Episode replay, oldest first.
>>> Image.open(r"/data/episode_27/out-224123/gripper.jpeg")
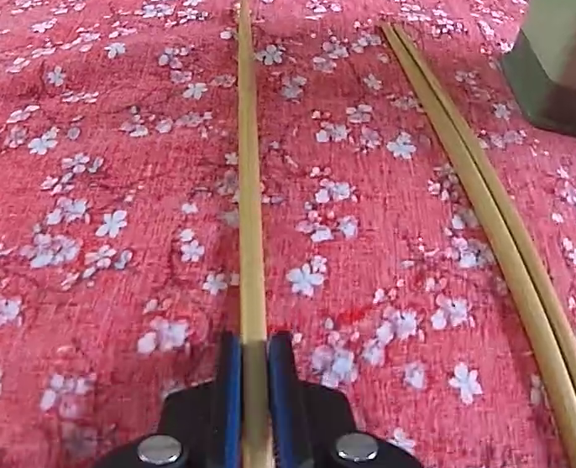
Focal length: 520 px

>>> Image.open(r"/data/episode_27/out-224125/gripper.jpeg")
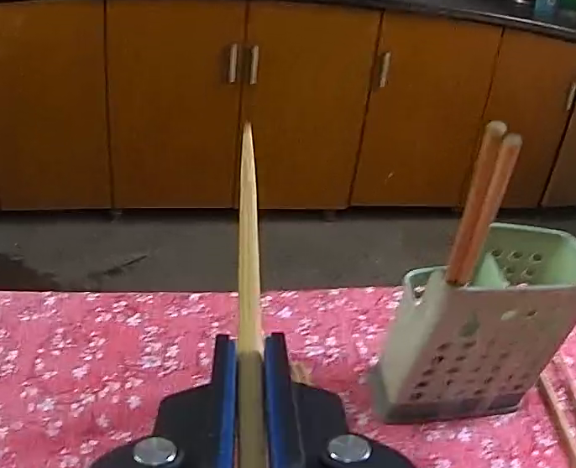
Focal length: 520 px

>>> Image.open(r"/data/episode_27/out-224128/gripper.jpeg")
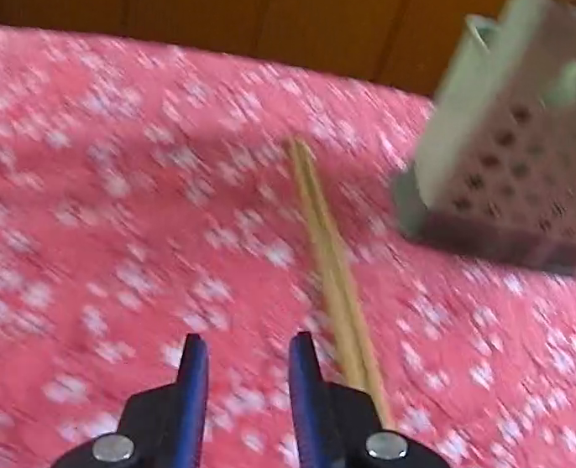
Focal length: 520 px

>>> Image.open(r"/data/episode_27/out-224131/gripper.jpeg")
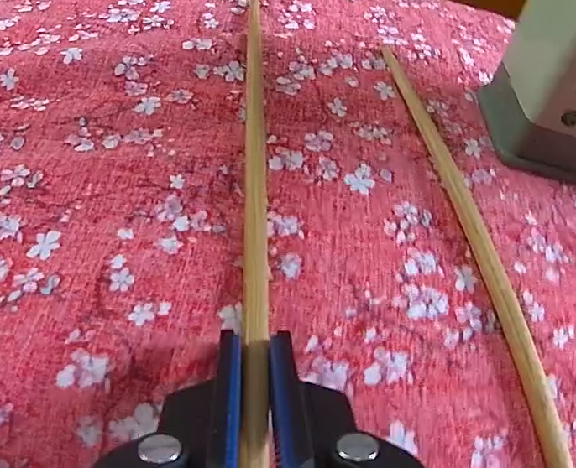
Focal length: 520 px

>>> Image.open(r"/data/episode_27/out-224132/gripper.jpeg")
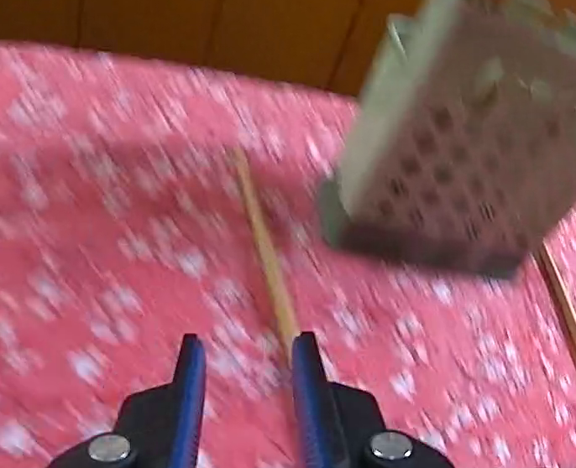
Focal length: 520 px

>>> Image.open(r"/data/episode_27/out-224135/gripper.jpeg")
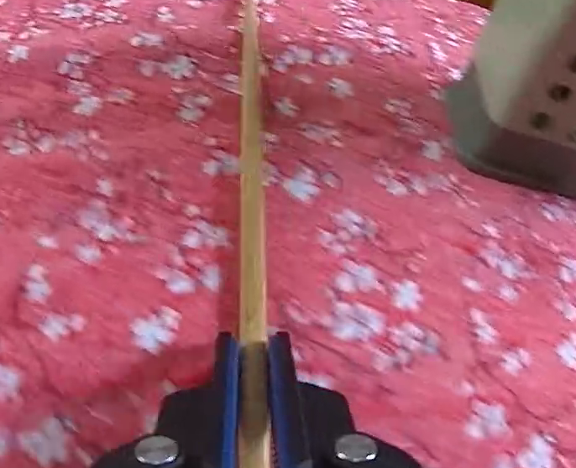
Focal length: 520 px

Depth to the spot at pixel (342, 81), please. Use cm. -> 20.2 cm.
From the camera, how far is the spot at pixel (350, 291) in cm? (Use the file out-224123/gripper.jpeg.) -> 14.2 cm.
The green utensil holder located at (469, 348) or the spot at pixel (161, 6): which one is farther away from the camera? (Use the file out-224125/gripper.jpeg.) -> The spot at pixel (161, 6).
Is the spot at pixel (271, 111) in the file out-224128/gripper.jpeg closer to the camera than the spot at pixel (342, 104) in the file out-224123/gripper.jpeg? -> No.
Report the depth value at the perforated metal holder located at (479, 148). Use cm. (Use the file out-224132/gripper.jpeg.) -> 21.5 cm.
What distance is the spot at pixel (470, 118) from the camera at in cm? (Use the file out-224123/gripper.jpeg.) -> 19.7 cm.
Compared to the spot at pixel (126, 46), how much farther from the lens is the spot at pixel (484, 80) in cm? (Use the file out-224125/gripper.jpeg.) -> 24.1 cm.
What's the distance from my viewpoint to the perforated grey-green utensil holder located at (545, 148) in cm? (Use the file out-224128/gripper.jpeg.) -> 21.1 cm.
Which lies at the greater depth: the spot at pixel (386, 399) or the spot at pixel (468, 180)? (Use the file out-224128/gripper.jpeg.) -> The spot at pixel (468, 180).
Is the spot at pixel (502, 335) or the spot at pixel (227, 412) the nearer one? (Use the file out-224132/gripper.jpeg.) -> The spot at pixel (227, 412).
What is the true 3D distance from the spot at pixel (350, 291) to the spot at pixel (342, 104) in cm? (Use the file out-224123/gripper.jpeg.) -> 8.2 cm.
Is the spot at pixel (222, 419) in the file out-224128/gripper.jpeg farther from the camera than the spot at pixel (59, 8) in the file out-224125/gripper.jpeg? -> No.
